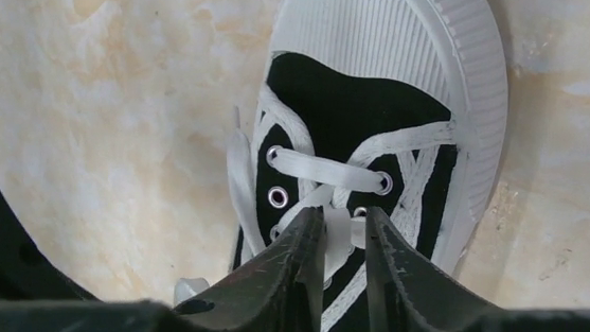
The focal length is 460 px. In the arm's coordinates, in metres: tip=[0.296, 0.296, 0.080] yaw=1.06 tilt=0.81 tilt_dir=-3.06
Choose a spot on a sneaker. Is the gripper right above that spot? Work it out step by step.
Sneaker: pixel (380, 120)
Spot straight below the gripper: (416, 171)
Gap right in the image ≈ 0.003 m
Gap up in the image ≈ 0.028 m
Image right, in the arm's axes = (cos(yaw), sin(yaw)) = (cos(1.06), sin(1.06)) = (0.489, 0.872)
Image up, in the arm's axes = (-sin(yaw), cos(yaw)) = (-0.872, 0.489)
Move = gap right × image right + gap up × image up = 0.003 × (0.489, 0.872) + 0.028 × (-0.872, 0.489) = (-0.023, 0.016) m
Target = tip + move = (0.296, 0.296) + (-0.023, 0.016) = (0.273, 0.312) m
Distance to move = √((-0.023)² + 0.016²) = 0.028 m
Lined up (within 0.02 m)? 0.028 ≥ 0.02, so no
